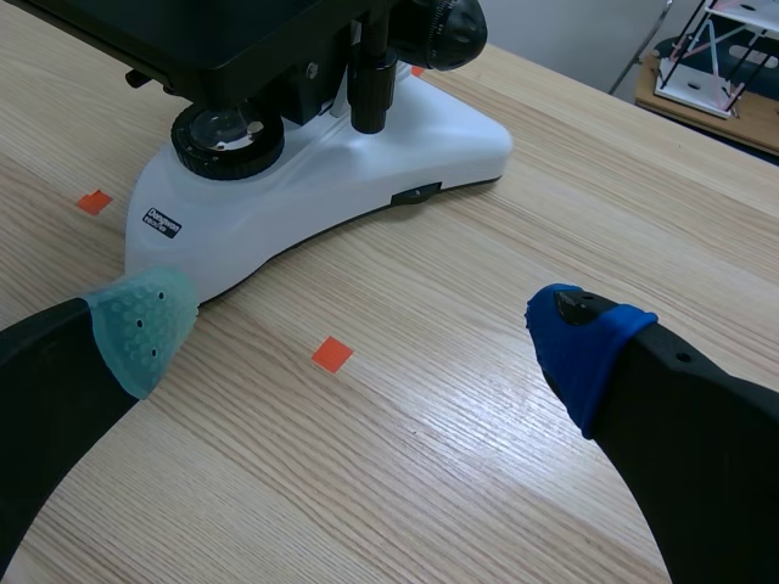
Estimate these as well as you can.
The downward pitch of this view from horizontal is 58°.
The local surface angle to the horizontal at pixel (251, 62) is 85°.
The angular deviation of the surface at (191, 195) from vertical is 60°.
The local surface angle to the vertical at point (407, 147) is 68°.
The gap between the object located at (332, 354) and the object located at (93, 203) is 19.5 centimetres.
